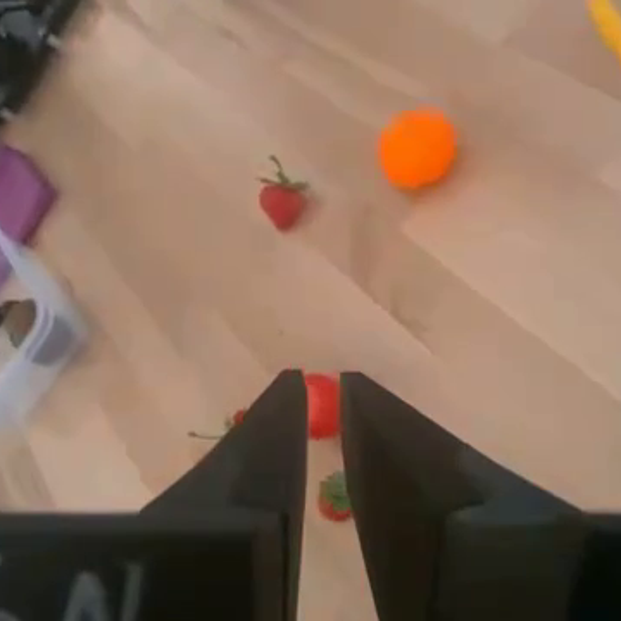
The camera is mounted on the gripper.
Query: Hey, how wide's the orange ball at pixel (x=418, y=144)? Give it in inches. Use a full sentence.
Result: The true width of the orange ball at pixel (x=418, y=144) is 2.0 in.
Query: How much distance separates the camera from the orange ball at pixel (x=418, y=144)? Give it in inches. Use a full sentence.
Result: In camera coordinates, the orange ball at pixel (x=418, y=144) has a depth of 14.3 in.
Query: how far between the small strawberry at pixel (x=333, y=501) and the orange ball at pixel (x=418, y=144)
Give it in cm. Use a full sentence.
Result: Measured point to point, the small strawberry at pixel (x=333, y=501) and the orange ball at pixel (x=418, y=144) are 23.7 cm apart.
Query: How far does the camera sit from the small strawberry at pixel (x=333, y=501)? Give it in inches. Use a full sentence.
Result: Along the camera's viewing axis, the small strawberry at pixel (x=333, y=501) is 14.0 in out.
